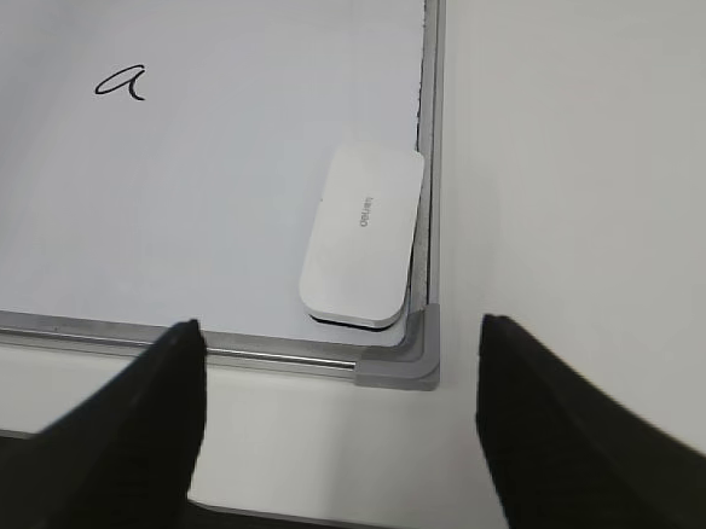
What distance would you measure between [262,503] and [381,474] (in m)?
0.061

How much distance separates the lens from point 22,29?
51.0 centimetres

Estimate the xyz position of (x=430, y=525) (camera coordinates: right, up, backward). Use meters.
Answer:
(0.038, -0.127, -0.299)

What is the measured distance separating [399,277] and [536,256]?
0.327 ft

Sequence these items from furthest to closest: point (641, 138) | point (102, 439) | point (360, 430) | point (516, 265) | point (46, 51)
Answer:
point (46, 51), point (641, 138), point (516, 265), point (360, 430), point (102, 439)

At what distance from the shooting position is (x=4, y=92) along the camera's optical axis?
468mm

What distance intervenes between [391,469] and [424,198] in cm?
17.2

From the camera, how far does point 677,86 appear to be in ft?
1.490

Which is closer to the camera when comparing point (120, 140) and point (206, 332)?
point (206, 332)

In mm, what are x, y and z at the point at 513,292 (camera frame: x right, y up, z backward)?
(97, -17, -365)

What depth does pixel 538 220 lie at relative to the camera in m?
0.392

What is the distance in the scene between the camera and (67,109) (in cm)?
45.5

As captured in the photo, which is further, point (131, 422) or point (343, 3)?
point (343, 3)

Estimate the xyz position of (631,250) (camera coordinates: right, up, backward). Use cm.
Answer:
(17.5, 0.9, -37.8)

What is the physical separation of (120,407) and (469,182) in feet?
1.157

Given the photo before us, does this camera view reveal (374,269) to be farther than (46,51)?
No

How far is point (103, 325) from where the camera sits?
35.3cm

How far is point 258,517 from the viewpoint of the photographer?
1.001ft

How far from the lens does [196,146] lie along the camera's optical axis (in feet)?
1.412

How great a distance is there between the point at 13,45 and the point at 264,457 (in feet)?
1.373

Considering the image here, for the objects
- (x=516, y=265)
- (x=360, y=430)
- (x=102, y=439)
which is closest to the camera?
(x=102, y=439)

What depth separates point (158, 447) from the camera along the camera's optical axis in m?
0.095
